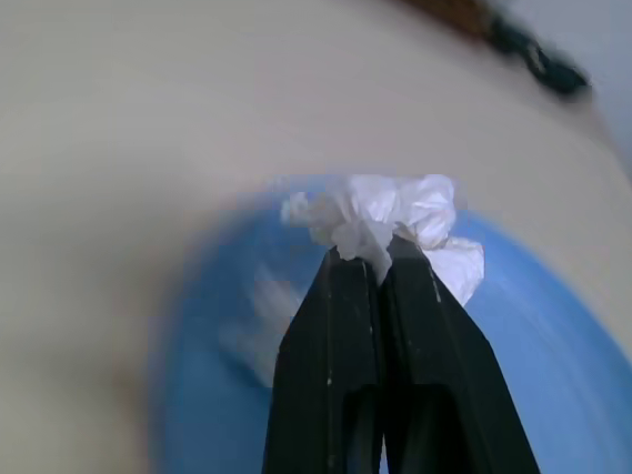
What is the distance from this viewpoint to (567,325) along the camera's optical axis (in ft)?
0.72

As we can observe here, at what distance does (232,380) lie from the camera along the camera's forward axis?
0.13m

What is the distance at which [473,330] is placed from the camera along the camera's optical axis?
6.6 centimetres

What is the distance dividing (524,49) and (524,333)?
0.44m

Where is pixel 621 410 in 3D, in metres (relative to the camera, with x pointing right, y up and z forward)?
(0.139, -0.079, 0.197)

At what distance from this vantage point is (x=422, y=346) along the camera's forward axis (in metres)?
0.06

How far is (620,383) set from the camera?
0.21 meters

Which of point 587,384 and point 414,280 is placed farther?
point 587,384

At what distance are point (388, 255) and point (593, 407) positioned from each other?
17.7 cm

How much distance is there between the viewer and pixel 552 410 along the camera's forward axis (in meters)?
0.19

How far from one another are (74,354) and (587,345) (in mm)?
224

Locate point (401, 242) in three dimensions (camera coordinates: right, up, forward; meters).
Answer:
(0.016, -0.001, 0.082)

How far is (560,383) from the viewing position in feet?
0.65

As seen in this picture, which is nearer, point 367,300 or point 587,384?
point 367,300

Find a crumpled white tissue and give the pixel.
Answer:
(392, 214)

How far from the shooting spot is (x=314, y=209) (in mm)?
104

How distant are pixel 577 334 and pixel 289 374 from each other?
0.21 meters
